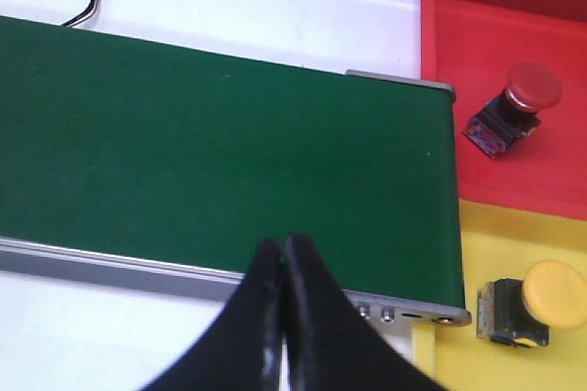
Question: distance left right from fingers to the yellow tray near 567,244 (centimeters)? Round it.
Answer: 20 centimeters right.

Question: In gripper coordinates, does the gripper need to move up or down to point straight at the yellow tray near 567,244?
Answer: Down.

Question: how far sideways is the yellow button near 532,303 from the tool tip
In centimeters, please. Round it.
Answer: 13 centimeters right.

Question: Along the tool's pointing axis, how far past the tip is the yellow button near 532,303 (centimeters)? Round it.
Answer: 13 centimeters.

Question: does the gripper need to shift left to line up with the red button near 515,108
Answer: No.

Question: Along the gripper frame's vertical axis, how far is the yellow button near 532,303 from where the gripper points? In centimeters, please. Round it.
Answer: 11 centimeters down.

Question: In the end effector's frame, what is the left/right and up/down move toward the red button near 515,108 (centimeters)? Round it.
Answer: 16 centimeters right, 3 centimeters down.

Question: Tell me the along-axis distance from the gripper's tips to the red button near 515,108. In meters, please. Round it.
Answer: 0.25 meters.

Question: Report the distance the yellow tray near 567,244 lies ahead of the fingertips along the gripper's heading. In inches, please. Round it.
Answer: 9 inches.

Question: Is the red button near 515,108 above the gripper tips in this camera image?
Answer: Yes.

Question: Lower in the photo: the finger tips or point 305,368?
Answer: Point 305,368.

